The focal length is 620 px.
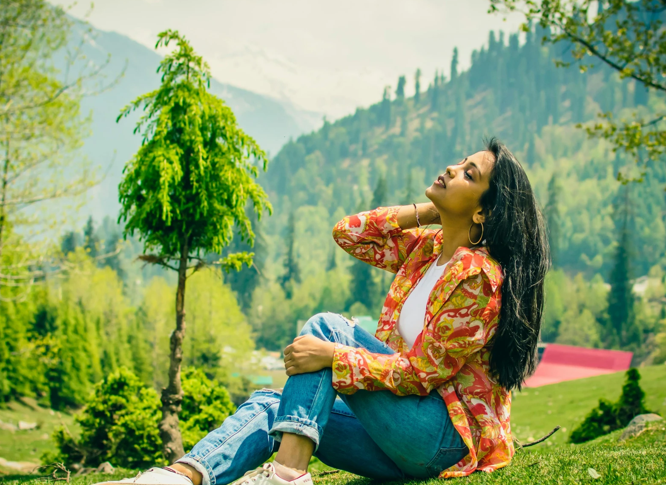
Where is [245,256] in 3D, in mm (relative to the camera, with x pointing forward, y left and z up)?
(9870, 1406, -231)

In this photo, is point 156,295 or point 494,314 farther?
point 156,295

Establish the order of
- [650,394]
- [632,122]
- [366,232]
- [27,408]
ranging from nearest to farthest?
1. [366,232]
2. [632,122]
3. [650,394]
4. [27,408]

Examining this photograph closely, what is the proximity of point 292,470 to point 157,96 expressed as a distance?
24.9 feet

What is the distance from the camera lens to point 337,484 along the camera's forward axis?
14.3ft

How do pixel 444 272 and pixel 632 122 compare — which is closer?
pixel 444 272

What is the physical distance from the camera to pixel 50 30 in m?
19.8

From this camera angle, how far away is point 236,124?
9.94 metres

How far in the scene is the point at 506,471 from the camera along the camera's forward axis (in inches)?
142

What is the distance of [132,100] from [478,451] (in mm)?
8607

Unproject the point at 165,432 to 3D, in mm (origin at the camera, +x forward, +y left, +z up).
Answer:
(9288, 2560, -2903)

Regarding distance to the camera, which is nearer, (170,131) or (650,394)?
(170,131)

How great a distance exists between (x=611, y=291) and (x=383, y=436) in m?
75.7

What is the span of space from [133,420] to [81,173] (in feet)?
30.8

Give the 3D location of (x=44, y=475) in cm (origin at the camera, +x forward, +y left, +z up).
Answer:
(854, 408, -329)

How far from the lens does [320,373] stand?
326 centimetres

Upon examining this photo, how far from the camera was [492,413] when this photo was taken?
3.50 metres

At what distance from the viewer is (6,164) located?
767 inches

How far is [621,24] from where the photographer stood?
8720mm

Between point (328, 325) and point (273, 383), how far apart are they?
61.9 meters

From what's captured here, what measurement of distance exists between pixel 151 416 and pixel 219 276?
2795mm

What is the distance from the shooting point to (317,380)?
3265 millimetres

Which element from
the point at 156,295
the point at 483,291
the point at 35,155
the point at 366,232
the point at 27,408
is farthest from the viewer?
the point at 156,295
